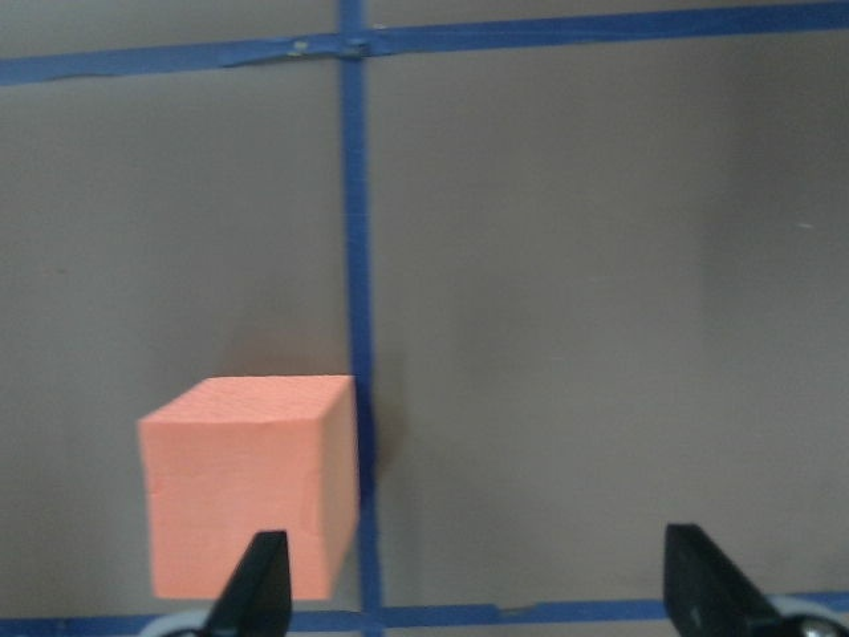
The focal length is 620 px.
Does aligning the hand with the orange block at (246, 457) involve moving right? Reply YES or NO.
NO
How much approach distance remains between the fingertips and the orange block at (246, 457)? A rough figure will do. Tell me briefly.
59mm forward.
